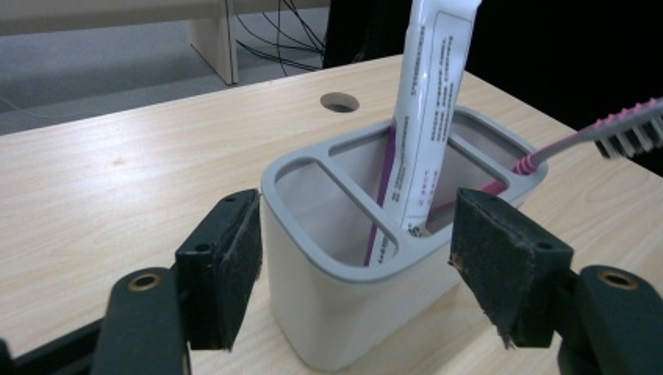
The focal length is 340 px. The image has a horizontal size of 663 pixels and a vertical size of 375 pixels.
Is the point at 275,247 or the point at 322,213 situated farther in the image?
the point at 322,213

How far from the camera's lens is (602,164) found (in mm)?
391

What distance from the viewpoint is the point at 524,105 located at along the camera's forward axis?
0.470m

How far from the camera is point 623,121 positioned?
0.139m

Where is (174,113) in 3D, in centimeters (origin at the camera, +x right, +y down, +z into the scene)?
(-17.2, -8.1, 36.9)

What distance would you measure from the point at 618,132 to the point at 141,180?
1.062 ft

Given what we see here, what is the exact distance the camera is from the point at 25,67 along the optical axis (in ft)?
5.097

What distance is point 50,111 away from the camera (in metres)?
1.353

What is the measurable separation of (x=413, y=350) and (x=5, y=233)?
0.294 meters

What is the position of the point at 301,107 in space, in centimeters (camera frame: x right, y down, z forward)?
(-3.7, -9.7, 40.9)

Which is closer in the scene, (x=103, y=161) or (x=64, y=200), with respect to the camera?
(x=64, y=200)

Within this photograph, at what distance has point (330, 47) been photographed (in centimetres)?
151.8

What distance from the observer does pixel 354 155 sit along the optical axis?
0.602 ft

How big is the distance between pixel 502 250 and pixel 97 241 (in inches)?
10.57

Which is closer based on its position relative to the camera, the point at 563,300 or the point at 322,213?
the point at 563,300

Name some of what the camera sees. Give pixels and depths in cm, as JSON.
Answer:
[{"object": "white tube", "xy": [432, 117], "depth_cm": 17.6}, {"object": "grey holder", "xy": [344, 311], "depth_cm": 14.2}]

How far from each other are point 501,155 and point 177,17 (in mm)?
1495

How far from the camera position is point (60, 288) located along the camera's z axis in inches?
8.50
